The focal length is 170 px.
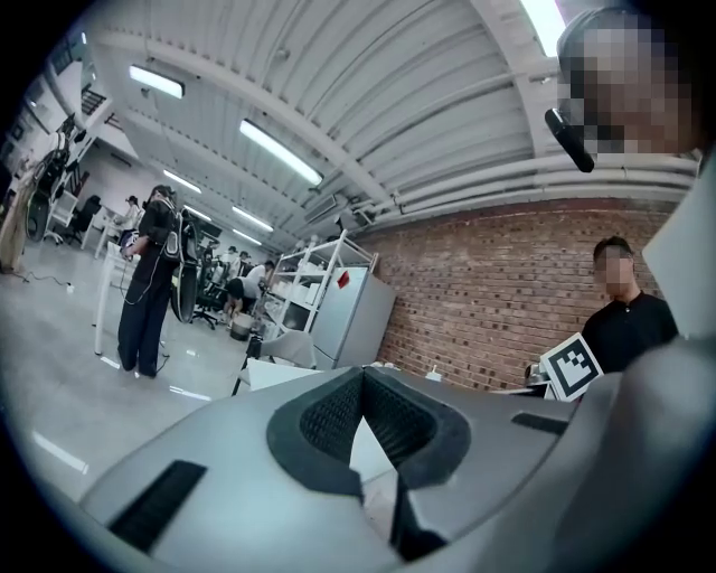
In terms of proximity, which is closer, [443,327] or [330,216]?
[443,327]

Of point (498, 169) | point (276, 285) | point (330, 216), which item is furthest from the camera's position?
point (276, 285)

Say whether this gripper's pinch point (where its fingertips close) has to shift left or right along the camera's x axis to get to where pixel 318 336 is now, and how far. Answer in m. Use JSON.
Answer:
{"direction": "left", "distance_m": 0.427}

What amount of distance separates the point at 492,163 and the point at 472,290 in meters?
1.41

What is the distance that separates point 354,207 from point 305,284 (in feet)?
4.87

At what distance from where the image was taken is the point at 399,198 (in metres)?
1.89

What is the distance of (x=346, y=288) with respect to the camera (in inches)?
62.34

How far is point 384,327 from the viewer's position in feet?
5.71

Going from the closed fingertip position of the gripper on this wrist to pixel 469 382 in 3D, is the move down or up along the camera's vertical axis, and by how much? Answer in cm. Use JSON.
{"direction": "down", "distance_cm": 70.5}

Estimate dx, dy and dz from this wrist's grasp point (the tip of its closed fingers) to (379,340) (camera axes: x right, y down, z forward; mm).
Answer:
(190, 535, 1601)

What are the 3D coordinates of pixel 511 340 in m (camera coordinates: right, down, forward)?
(1.123, 0.419, 0.978)

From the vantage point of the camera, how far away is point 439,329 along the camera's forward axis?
142.9cm

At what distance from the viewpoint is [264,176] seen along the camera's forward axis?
8.868ft

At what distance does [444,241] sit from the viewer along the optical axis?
5.715 feet

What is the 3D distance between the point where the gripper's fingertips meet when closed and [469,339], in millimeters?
1462

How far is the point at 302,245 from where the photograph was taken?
11.302 feet

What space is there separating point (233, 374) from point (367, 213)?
8.951 ft

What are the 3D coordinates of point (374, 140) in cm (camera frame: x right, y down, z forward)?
(15.2, -165.2, 158.5)

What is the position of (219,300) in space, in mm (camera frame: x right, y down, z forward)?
(-2639, 297, 2622)

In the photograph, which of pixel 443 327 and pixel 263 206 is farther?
pixel 263 206

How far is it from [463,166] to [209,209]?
6.28 m

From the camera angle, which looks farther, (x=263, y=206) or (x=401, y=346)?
(x=263, y=206)

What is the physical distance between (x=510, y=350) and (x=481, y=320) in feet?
1.08

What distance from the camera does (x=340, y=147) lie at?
1.77 m

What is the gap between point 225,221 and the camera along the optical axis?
13.167 feet

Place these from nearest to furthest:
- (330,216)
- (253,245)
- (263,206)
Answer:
1. (330,216)
2. (263,206)
3. (253,245)

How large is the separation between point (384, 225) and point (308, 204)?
181.8 cm
